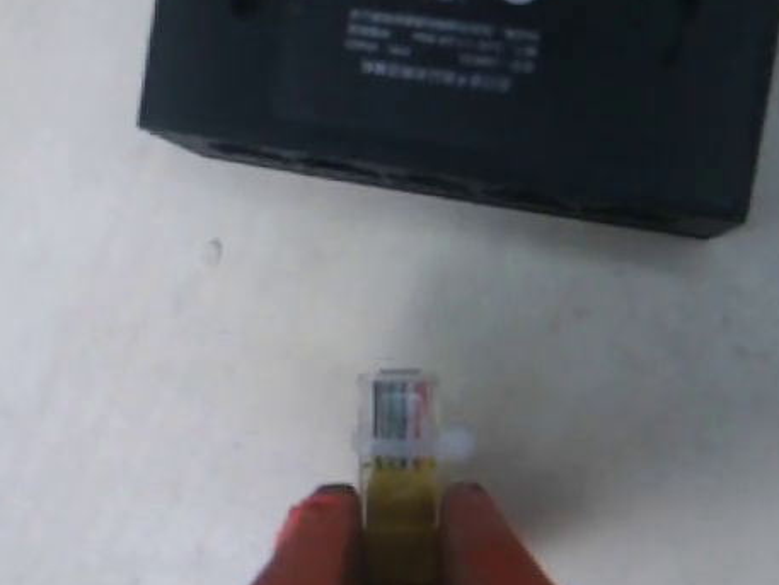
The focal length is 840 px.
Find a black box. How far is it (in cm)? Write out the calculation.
Position in the image: (559, 82)
Endpoints: (157, 9), (766, 96)
Apparent span = sqrt((766 - 157)**2 + (96 - 9)**2) = 615 px
True span ~ 8.1 cm
Depth = focal length * true span / apparent span = 840 * 8.1 / 615 = 11.1 cm
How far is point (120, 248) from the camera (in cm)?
14.4
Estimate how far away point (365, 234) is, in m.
0.137
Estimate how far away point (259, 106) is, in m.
0.114
